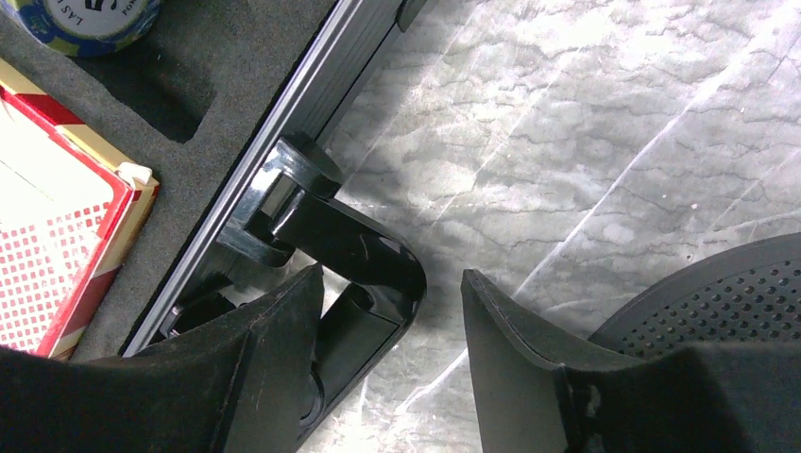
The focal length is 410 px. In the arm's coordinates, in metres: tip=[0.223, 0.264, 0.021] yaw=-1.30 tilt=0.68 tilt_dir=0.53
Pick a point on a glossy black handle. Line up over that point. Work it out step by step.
Glossy black handle: at (354, 250)
Going straight down, the gripper lands at: (392, 275)
Offset right in the picture ≈ -0.006 m
Offset up in the picture ≈ 0.016 m
Picture right, in the arm's axes = (cos(yaw), sin(yaw)) = (cos(-1.30), sin(-1.30)) = (0.267, -0.964)
Picture up, in the arm's axes = (-sin(yaw), cos(yaw)) = (0.964, 0.267)
Move = offset right × picture right + offset up × picture up = -0.006 × (0.267, -0.964) + 0.016 × (0.964, 0.267) = (0.014, 0.010) m
Goal = tip + move = (0.223, 0.264) + (0.014, 0.010) = (0.237, 0.274) m
Length of the move = √(0.014² + 0.010²) = 0.017 m
Lined up before the move (within 0.02 m)? 0.017 < 0.02, so yes
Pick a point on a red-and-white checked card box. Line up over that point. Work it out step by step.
Red-and-white checked card box: at (56, 217)
Going straight down, the gripper lands at: (392, 275)
Offset right in the picture ≈ -0.079 m
Offset up in the picture ≈ 0.029 m
Picture right, in the arm's axes = (cos(yaw), sin(yaw)) = (cos(-1.30), sin(-1.30)) = (0.267, -0.964)
Picture up, in the arm's axes = (-sin(yaw), cos(yaw)) = (0.964, 0.267)
Move = offset right × picture right + offset up × picture up = -0.079 × (0.267, -0.964) + 0.029 × (0.964, 0.267) = (0.007, 0.084) m
Goal = tip + move = (0.223, 0.264) + (0.007, 0.084) = (0.230, 0.348) m
Length of the move = √(0.007² + 0.084²) = 0.084 m
Lined up before the move (within 0.02 m)? 0.084 ≥ 0.02, so no
